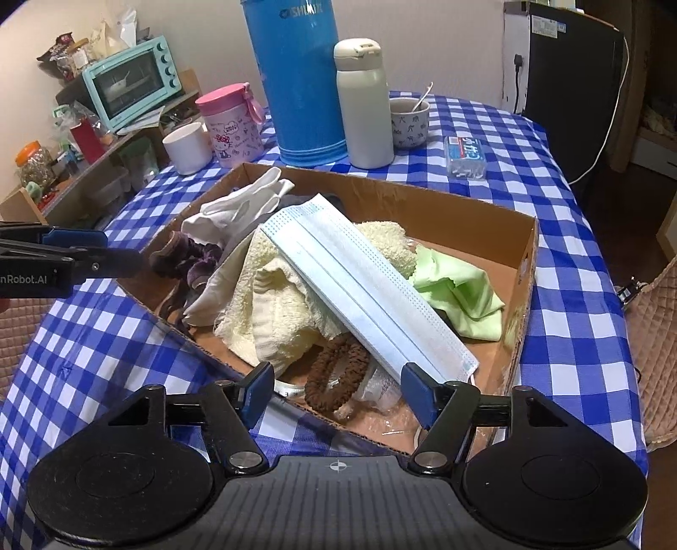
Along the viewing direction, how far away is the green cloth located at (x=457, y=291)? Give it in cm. 23 centimeters.
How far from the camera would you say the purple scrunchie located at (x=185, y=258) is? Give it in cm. 27 centimeters.
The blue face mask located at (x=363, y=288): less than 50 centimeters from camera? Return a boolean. True
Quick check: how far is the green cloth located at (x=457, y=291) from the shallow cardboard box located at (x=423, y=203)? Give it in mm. 100 millimeters.
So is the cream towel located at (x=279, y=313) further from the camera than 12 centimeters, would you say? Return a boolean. True
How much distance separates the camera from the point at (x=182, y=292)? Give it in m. 0.30 meters.
